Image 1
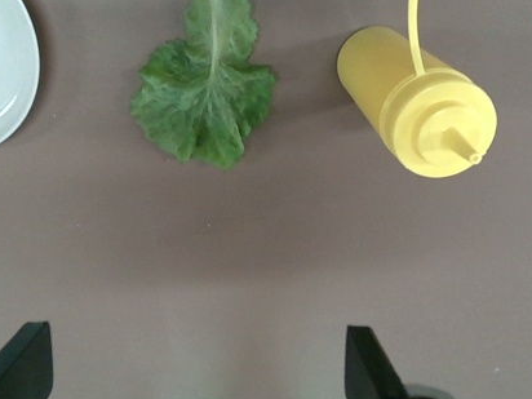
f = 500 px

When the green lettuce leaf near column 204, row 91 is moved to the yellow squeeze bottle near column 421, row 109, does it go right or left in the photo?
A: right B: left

A

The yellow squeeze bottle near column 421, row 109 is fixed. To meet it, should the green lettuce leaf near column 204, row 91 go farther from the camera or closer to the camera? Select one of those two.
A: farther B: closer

B

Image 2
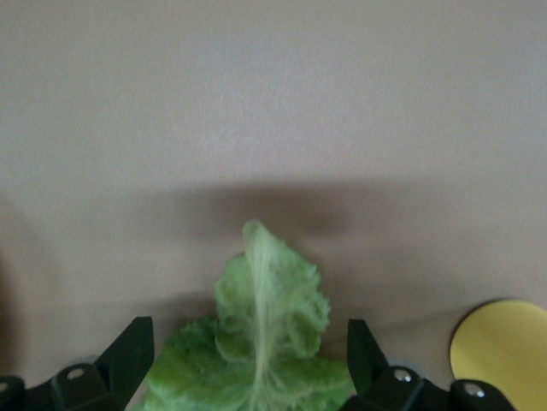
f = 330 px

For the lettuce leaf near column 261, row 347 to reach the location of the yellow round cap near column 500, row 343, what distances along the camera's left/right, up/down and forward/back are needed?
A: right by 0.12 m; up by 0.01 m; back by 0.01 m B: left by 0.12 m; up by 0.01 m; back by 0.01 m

A

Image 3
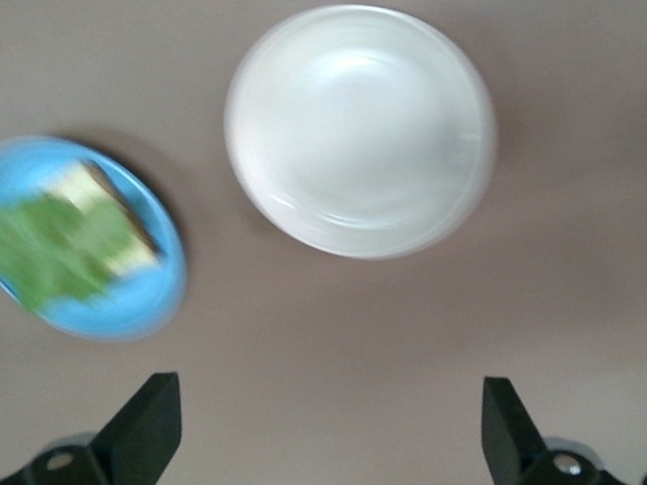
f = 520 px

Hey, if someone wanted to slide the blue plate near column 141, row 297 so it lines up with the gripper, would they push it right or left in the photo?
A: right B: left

A

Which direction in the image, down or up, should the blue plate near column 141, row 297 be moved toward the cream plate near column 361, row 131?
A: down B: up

B

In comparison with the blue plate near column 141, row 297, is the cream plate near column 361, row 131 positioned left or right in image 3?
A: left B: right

B

